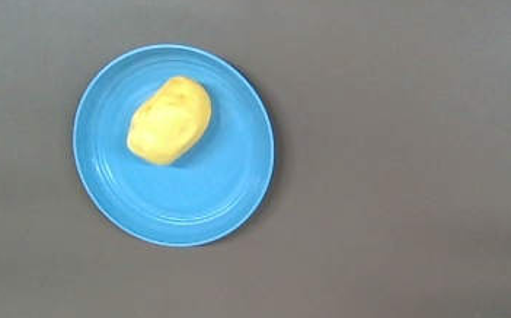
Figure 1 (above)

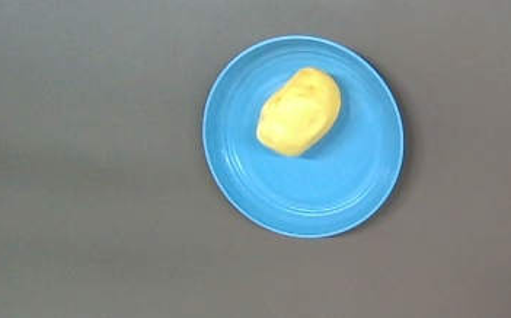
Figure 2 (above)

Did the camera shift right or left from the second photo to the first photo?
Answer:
right
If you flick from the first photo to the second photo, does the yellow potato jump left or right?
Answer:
right
